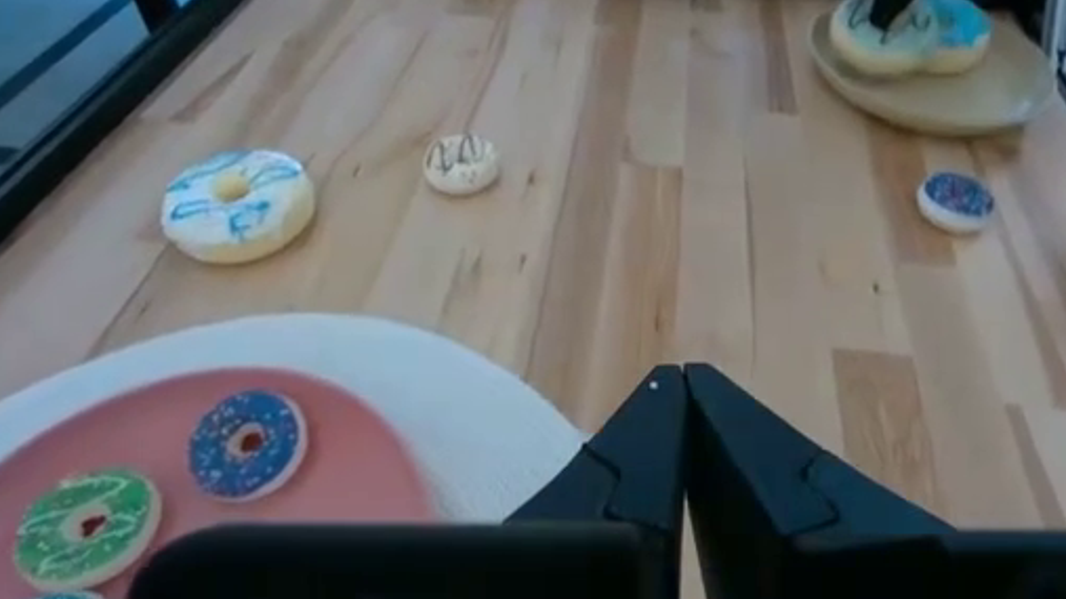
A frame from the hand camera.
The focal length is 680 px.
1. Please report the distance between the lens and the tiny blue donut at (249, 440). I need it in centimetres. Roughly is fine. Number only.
30
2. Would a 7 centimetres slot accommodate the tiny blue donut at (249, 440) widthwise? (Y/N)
Y
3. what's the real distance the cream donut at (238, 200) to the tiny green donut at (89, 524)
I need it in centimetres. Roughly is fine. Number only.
19
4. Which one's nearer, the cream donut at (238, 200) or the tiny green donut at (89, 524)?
tiny green donut
